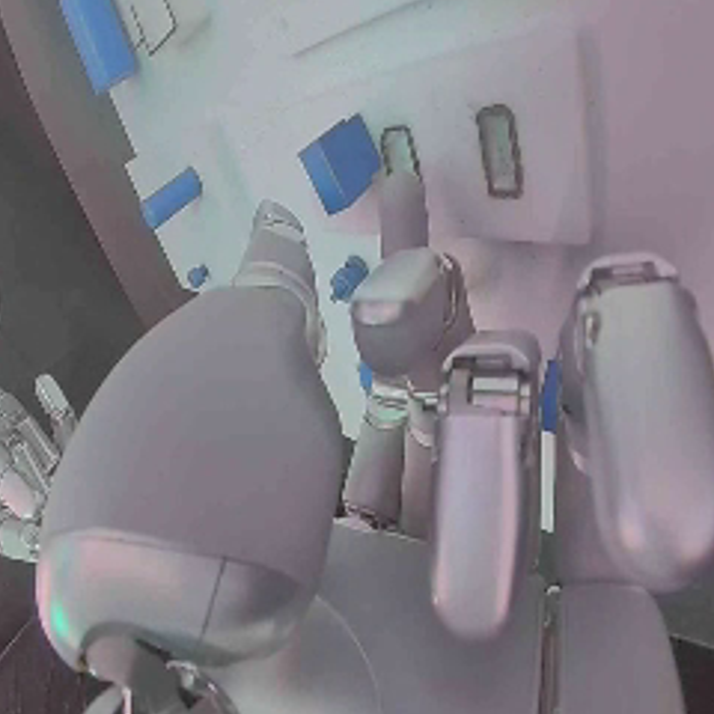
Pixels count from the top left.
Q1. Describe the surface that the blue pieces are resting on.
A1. A pale, whitish tabletop or board

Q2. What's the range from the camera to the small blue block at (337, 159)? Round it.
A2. ~12 cm

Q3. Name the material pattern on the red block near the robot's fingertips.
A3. The block near the fingertips is blue, not red, and it looks plain.

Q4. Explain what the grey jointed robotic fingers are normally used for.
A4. They are normally used for grasping and handling objects.

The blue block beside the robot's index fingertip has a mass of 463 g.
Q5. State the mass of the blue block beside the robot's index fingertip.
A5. The blue block has a mass of 463 g.

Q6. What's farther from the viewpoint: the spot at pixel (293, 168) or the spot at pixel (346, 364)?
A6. the spot at pixel (346, 364)

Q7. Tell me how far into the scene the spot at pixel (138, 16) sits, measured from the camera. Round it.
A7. ~16 cm

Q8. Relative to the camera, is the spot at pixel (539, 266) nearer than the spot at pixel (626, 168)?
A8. no

